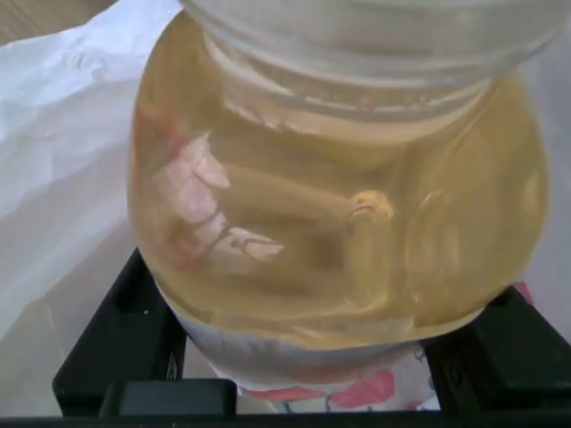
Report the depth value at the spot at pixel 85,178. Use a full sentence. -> The spot at pixel 85,178 appears at a camera distance of 8.2 in.
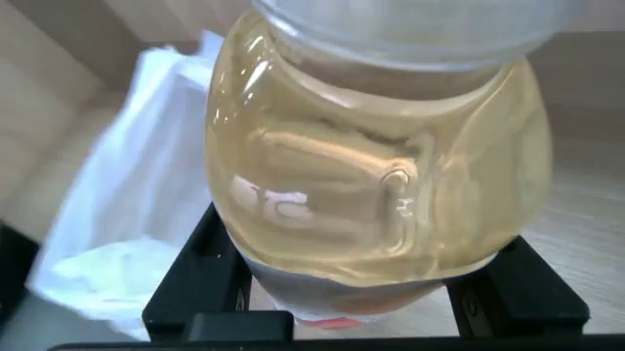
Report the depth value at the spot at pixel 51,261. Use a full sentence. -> The spot at pixel 51,261 appears at a camera distance of 13.8 in.
